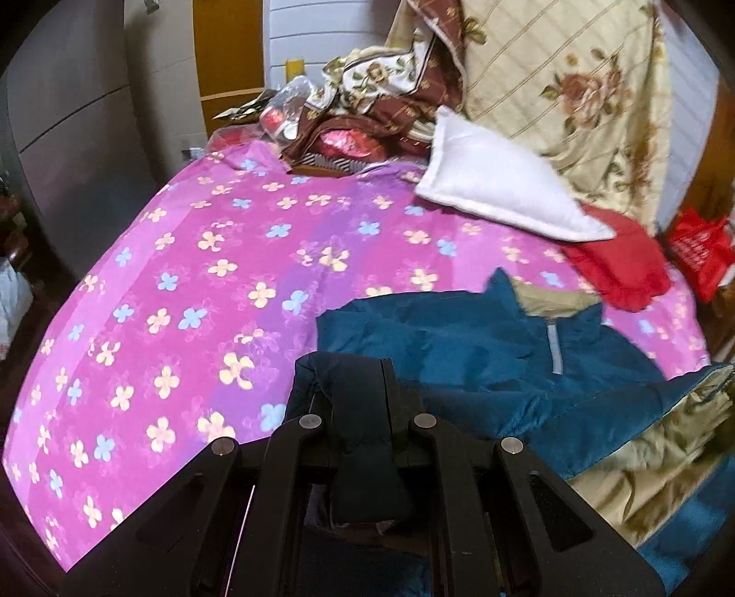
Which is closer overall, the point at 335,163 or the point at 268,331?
the point at 268,331

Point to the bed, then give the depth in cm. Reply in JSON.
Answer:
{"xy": [193, 285], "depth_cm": 36.0}

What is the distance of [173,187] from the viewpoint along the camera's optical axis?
0.484 meters

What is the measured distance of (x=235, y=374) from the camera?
28.6cm

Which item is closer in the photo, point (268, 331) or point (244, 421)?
point (244, 421)

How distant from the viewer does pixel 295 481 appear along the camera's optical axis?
5.7 cm

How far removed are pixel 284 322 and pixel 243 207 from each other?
284 millimetres

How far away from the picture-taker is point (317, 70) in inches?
28.06

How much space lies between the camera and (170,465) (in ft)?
0.681

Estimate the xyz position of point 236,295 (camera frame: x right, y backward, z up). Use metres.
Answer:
(-0.172, -0.354, 0.006)

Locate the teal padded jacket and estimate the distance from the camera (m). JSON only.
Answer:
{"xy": [482, 349], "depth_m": 0.269}

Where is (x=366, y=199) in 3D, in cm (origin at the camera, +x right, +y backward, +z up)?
(0.4, -51.0, 19.0)

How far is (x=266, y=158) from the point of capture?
0.608 m

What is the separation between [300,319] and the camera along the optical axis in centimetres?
33.4

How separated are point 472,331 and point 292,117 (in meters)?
0.700

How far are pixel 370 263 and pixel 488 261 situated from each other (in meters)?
0.192

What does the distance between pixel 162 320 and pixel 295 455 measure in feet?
1.193

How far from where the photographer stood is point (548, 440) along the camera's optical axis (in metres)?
0.173

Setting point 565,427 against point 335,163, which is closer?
point 565,427
